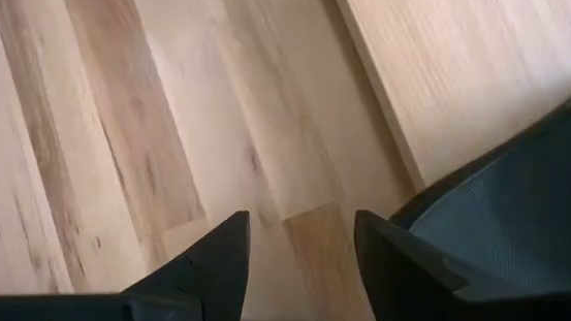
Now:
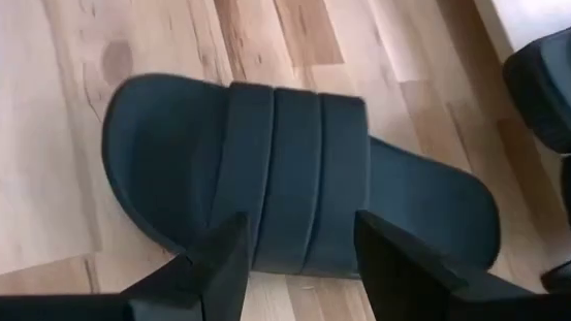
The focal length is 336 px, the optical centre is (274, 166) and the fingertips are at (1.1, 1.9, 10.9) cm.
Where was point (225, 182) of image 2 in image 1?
out of view
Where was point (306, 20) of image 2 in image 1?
[155, 170]
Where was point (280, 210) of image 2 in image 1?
out of view
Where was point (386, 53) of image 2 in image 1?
[267, 183]
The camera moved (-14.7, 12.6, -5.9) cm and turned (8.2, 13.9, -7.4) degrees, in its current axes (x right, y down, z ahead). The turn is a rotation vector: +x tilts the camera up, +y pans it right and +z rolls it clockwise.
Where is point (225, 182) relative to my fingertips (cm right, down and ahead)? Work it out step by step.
In image 1: out of view, so can't triangulate
Depth by eye ≈ 14.3 cm
Right of the camera = (x − centre x) × depth / focal length = (225 − 274) × 14.3 / 336 = -2.1 cm
Down from the camera = (y − centre y) × depth / focal length = (182 − 166) × 14.3 / 336 = 0.7 cm
From the fingertips = (right, down, depth) − fingertips = (-2.1, 0.7, 14.3) − (1.1, 1.9, 10.9) = (-3.2, -1.2, 3.4) cm
Between the fingers? no
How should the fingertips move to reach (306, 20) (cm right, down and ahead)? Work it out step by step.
In image 1: (155, 170)
Lens distortion: small
With the camera's turn undone = (155, 170) rotated by (-8.2, -13.9, 7.4) degrees = (48, 199)
Disparity in x = 48 − 306 = -258 px
Pixels from centre = 48 − 274 = -226 px
Depth = (focal length × move right − pixels from centre × move ahead) / disparity = (336 × (-14.7) − (-226) × (-5.9)) / (-258) = (-4939.2 − 1333.4) / (-258) = -6272.6 / (-258) = 24.3 cm
Right of the camera = (x − centre x) × depth / focal length = (306 − 274) × 24.3 / 336 = 2.3 cm
Down from the camera = (y − centre y) × depth / focal length = (20 − 166) × 24.3 / 336 = -10.6 cm
From the fingertips = (right, down, depth) − fingertips = (2.3, -10.6, 24.3) − (1.1, 1.9, 10.9) = (1.2, -12.5, 13.4) cm
Between the fingers? no
